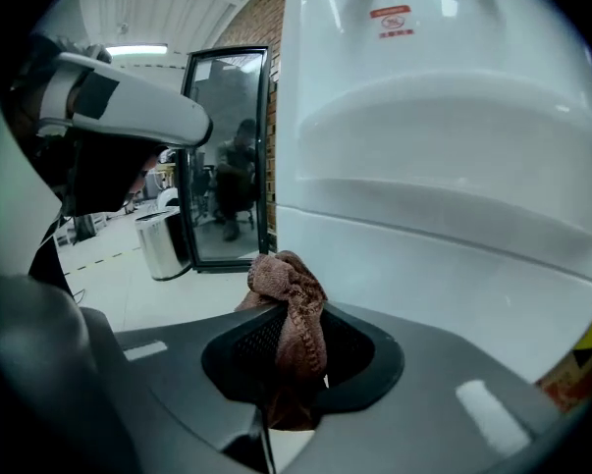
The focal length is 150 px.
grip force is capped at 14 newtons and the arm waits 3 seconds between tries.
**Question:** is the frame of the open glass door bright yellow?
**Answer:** no, the frame of the open glass door is black.

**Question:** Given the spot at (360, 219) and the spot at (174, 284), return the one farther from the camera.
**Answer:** spot at (174, 284)

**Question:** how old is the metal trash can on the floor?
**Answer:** can't tell from the photo

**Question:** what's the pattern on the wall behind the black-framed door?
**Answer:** brickwork

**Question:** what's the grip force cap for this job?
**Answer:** the grip force is capped at 14 newtons.

